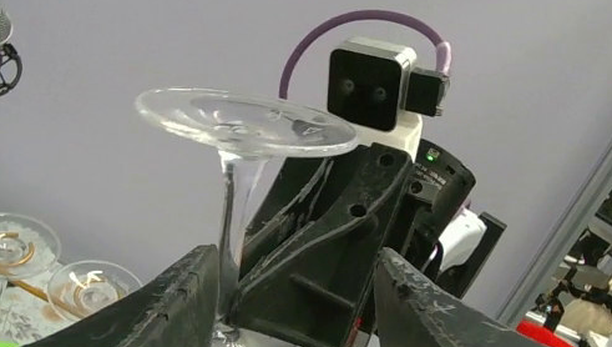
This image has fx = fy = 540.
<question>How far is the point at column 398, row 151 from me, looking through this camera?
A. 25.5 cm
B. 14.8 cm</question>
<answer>A</answer>
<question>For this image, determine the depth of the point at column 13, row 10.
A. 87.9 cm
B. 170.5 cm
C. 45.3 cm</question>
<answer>A</answer>
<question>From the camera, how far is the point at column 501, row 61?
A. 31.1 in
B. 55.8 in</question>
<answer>A</answer>
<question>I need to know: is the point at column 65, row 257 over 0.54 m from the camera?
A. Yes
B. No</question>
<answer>A</answer>
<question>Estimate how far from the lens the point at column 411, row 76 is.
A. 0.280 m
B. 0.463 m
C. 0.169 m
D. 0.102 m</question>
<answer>A</answer>
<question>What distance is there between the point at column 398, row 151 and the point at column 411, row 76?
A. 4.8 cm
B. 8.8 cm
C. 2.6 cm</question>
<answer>A</answer>
